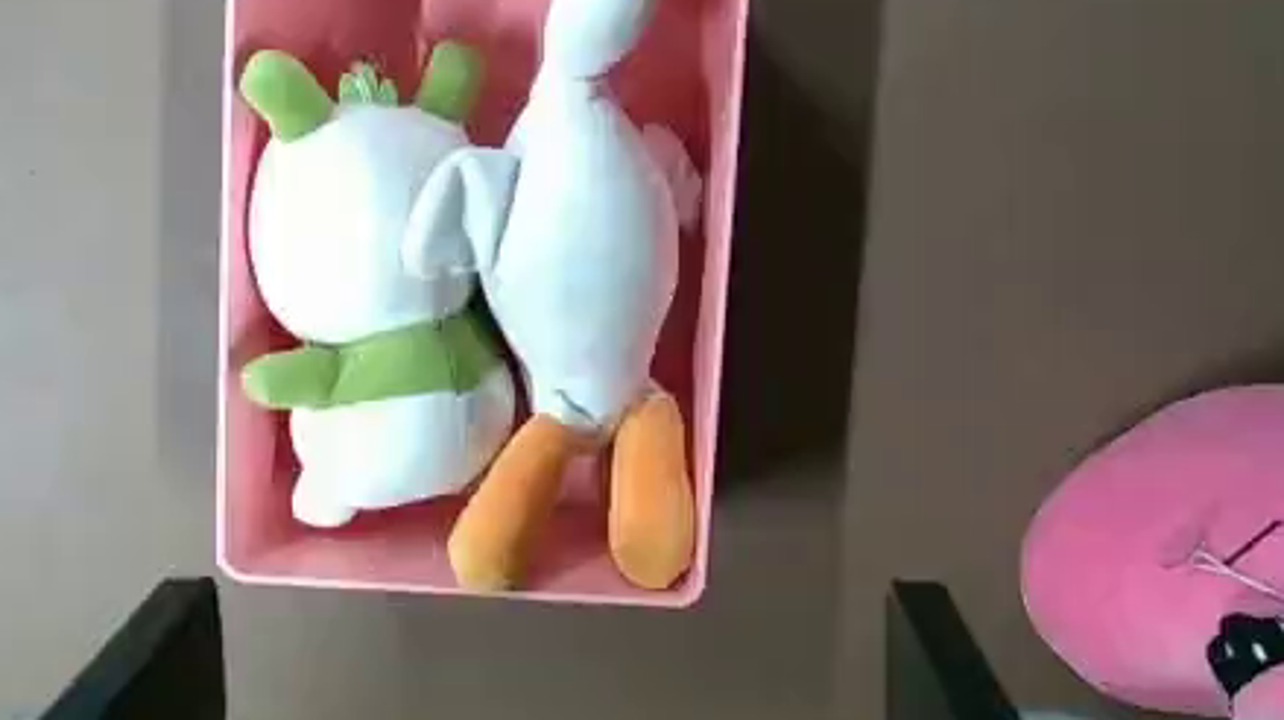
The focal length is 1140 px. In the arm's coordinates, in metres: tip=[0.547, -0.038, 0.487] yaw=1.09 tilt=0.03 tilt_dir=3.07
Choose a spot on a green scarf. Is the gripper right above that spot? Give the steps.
Green scarf: at (448, 352)
Going straight down, the gripper lands at: (618, 235)
Error right in the picture ≈ -0.083 m
Error up in the picture ≈ -0.057 m
Picture right, in the arm's axes = (cos(yaw), sin(yaw)) = (cos(1.09), sin(1.09)) = (0.462, 0.887)
Picture up, in the arm's axes = (-sin(yaw), cos(yaw)) = (-0.887, 0.462)
Move = error right × picture right + error up × picture up = -0.083 × (0.462, 0.887) + (-0.057) × (-0.887, 0.462) = (0.012, -0.100) m
New position = tip + move = (0.547, -0.038) + (0.012, -0.100) = (0.559, -0.138) m
Distance to move = √(0.012² + (-0.100)²) = 0.101 m
Lined up (within 0.02 m)? 0.101 ≥ 0.02, so no
